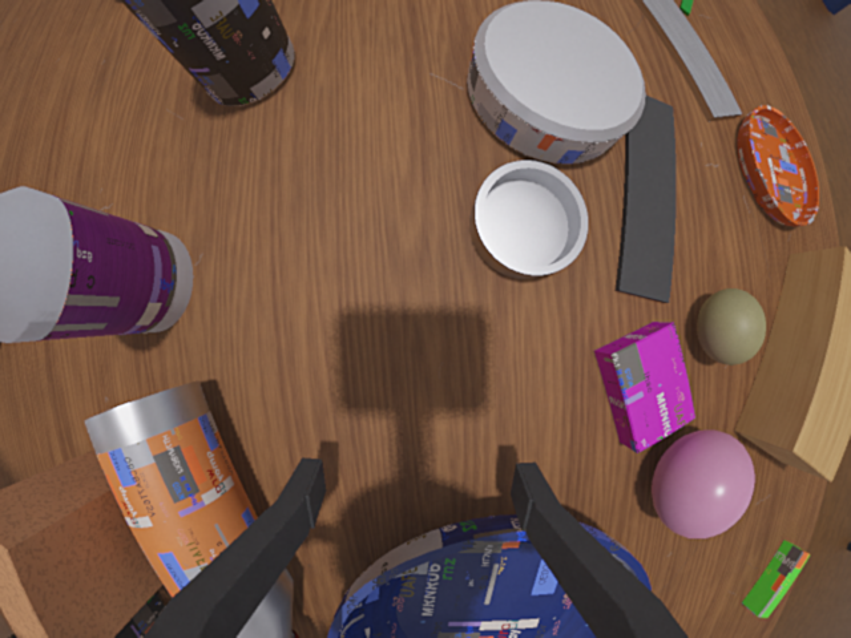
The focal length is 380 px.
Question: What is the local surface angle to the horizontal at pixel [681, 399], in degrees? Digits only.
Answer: 0

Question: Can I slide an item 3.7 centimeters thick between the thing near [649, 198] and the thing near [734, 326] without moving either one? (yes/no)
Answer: No.

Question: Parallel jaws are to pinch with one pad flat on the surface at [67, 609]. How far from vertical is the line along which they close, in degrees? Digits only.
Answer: 90

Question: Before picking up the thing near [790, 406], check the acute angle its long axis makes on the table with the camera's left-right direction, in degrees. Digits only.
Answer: 62

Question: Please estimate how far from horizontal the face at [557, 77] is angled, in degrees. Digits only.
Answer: 0

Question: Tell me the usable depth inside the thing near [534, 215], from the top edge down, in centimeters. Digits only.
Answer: 1.5

